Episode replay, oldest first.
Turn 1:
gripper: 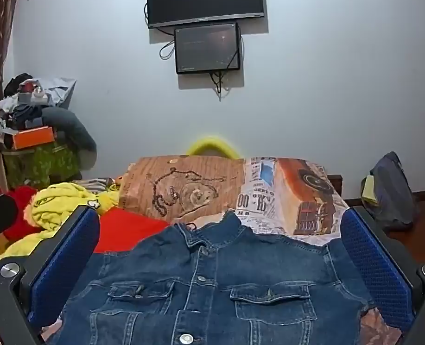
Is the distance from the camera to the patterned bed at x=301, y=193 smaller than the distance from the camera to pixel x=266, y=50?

Yes.

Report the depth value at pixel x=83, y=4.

1.65 m.

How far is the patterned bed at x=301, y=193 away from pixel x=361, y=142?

1.02 m.

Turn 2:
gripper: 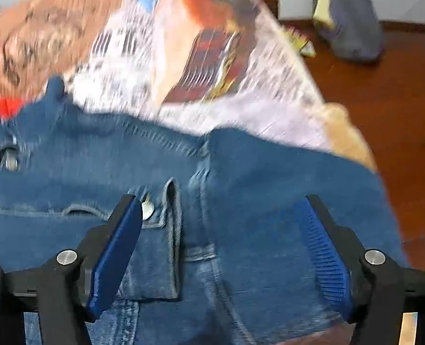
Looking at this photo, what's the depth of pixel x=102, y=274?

0.07 m.

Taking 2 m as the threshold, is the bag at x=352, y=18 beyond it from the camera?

No.

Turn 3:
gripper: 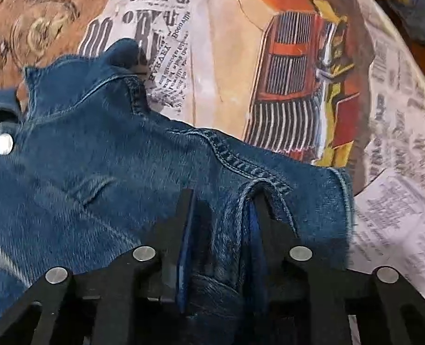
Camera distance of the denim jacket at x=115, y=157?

0.17 m.

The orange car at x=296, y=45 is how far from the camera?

0.25 m.

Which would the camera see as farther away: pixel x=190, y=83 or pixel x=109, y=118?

Pixel x=190, y=83.

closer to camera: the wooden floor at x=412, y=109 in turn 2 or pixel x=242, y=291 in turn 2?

Pixel x=242, y=291 in turn 2.

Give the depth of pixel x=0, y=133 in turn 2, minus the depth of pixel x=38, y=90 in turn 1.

-1.33 m.

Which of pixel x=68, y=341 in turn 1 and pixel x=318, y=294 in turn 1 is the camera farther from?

Pixel x=318, y=294 in turn 1.

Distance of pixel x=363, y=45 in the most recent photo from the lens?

0.25 m.

